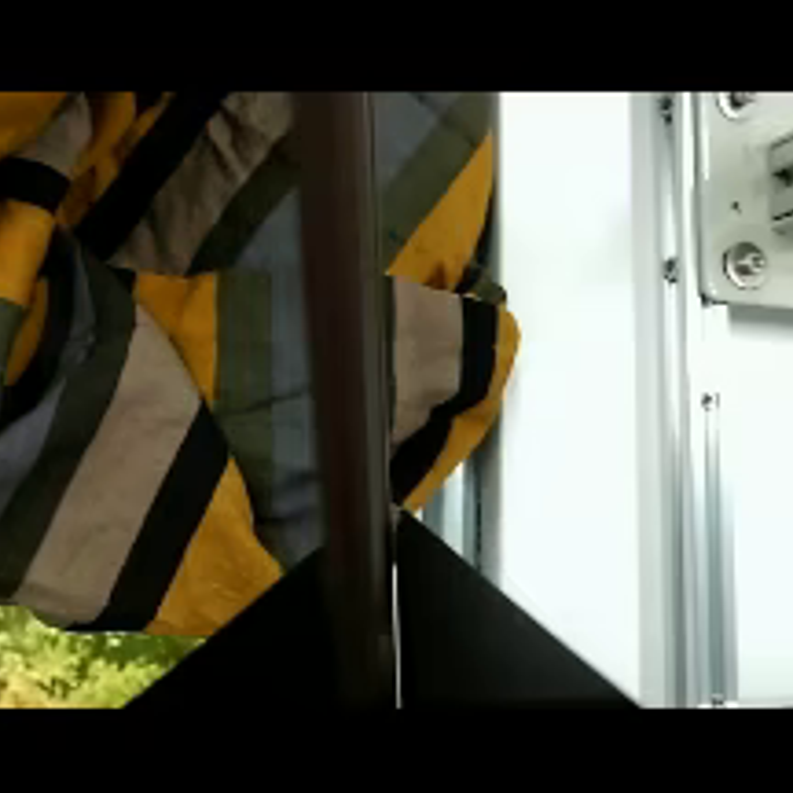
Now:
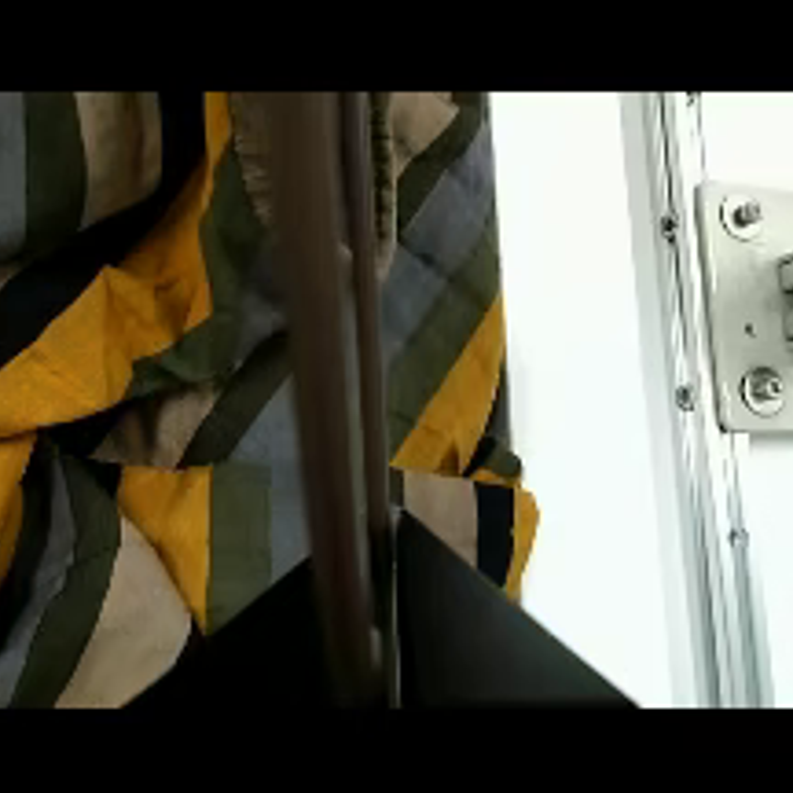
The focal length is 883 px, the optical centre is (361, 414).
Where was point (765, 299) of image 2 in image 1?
[754, 179]
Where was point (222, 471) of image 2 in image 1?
[228, 277]
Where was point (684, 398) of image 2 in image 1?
[669, 269]
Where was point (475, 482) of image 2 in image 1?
[461, 296]
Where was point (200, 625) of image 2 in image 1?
[208, 404]
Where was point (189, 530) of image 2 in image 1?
[197, 326]
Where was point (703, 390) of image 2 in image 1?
[687, 262]
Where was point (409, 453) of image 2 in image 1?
[400, 266]
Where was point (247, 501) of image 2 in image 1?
[252, 303]
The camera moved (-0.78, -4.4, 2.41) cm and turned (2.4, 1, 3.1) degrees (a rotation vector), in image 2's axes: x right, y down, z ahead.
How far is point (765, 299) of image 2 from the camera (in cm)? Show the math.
In image 1: (754, 179)
Lens distortion: small
With the camera's turn undone = (754, 179) rotated by (-2.4, -1, -3.1) degrees = (720, 200)
Parallax in y = 200 − 299 = -99 px
Pixels from centre = 200 − 414 = -214 px
Depth = (focal length × move down − pixels from centre × move ahead) / parallax = (883 × (-4.4) − (-214) × 2.41) / (-99) = (-3885.2 − (-515.74)) / (-99) = -3369.46 / (-99) = 34.0 cm
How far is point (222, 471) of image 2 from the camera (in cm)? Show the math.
In image 1: (228, 277)
Lens distortion: small
With the camera's turn undone = (228, 277) rotated by (-2.4, -1, -3.1) degrees = (207, 322)
Parallax in y = 322 − 471 = -149 px
Pixels from centre = 322 − 414 = -92 px
Depth = (focal length × move down − pixels from centre × move ahead) / parallax = (883 × (-4.4) − (-92) × 2.41) / (-149) = (-3885.2 − (-221.72)) / (-149) = -3663.48 / (-149) = 24.6 cm
